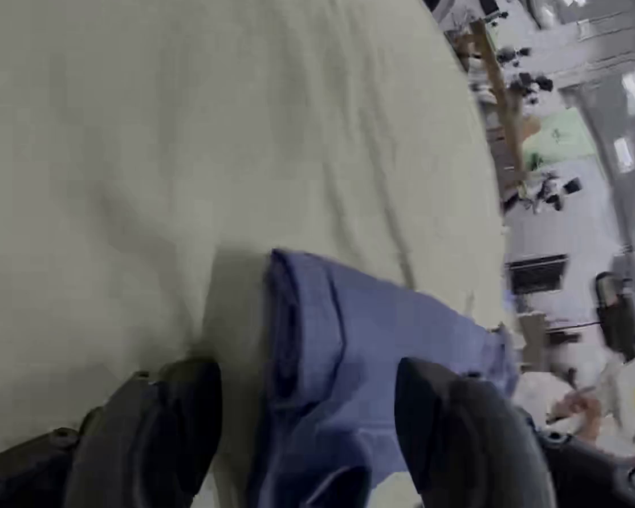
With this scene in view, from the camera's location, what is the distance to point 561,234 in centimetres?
416.8

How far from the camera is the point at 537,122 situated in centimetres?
224.5

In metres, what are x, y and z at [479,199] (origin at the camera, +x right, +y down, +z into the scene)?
(0.353, -0.110, 0.644)

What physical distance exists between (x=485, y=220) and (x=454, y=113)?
0.888 feet

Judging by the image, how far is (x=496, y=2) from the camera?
1016 millimetres

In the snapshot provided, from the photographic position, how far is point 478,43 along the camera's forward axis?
49.22 inches

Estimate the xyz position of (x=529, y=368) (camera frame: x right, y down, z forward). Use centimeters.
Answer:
(228.9, 129.5, 293.6)

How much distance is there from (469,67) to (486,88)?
0.986 metres

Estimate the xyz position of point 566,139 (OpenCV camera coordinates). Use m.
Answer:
(4.054, -1.703, 4.033)

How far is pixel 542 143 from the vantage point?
4230 millimetres

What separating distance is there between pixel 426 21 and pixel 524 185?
219.8cm

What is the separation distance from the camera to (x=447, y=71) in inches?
24.01

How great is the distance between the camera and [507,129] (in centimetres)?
173.5

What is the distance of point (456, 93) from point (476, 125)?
0.310m

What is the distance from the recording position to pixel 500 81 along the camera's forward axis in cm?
138.2

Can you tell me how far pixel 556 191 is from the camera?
342.0cm
